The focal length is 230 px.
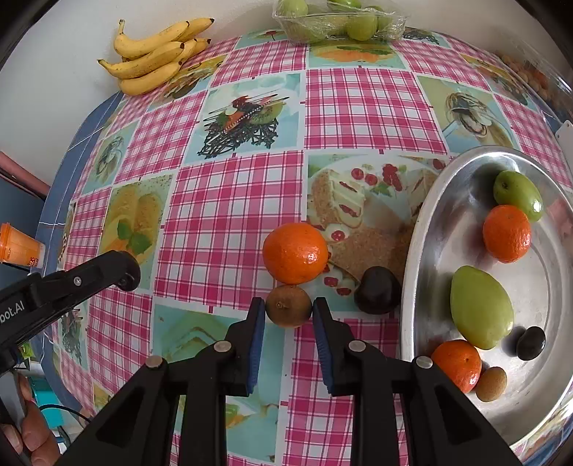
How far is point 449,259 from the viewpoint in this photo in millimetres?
123

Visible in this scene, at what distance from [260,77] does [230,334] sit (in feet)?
0.871

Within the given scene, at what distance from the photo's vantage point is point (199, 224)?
176mm

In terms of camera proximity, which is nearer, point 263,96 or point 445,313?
point 445,313

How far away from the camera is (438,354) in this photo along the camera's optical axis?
3.66 inches

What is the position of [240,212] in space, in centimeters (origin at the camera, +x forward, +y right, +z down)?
(17.0, -3.5, -1.6)

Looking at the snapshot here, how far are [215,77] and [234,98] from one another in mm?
80

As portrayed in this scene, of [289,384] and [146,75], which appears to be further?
[146,75]

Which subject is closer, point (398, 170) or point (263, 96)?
point (398, 170)

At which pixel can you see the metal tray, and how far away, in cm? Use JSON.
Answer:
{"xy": [412, 251], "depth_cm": 10.3}

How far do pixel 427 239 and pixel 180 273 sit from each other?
0.175 metres

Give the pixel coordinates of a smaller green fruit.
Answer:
[518,195]

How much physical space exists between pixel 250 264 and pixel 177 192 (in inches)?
4.17

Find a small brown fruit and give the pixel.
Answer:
(492, 384)

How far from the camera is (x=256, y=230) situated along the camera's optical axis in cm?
16.3

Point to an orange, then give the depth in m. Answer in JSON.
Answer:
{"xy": [295, 252], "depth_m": 0.118}

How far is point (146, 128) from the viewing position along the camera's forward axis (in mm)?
251

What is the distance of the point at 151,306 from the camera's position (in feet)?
0.534

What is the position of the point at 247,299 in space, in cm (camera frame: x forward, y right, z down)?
(14.8, -2.7, 4.5)

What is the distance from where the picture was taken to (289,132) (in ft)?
0.606

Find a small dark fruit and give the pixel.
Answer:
(530, 343)

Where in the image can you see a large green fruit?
[480, 306]

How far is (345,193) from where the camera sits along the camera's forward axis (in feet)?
0.510
